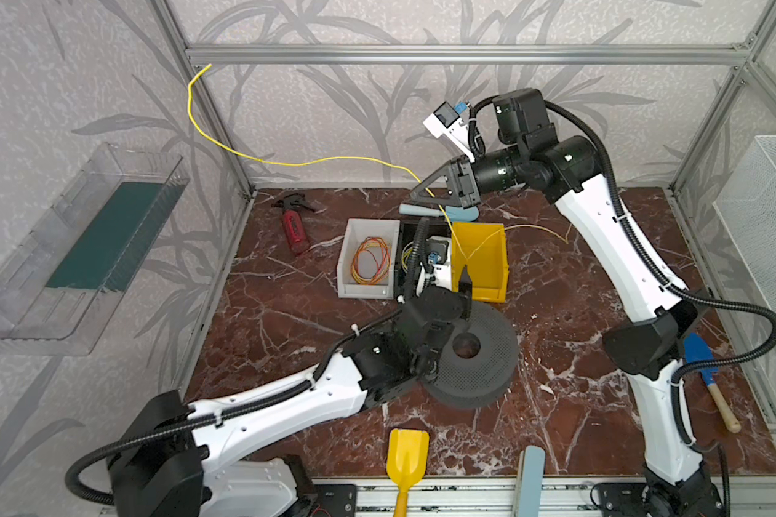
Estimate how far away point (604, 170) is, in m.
0.570
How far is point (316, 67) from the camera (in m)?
1.013
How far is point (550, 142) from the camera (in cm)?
61.7
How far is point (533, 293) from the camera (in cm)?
103.0
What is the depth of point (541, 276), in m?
1.061
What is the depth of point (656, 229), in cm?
115.0
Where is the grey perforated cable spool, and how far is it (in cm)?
(493, 367), 84.7 cm
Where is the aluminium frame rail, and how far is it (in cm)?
(727, 56), 96.9 cm
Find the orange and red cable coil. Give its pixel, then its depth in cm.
(370, 264), 101.3 cm
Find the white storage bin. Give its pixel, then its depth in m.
(368, 258), 1.015 m
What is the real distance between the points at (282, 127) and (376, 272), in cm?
45.0
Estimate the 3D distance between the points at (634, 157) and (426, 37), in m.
0.644
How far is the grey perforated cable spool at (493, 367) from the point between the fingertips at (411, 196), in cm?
37.8
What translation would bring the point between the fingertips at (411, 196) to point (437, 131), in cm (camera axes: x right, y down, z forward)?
3.9, -8.9, -4.0
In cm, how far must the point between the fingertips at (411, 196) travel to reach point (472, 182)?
10.8
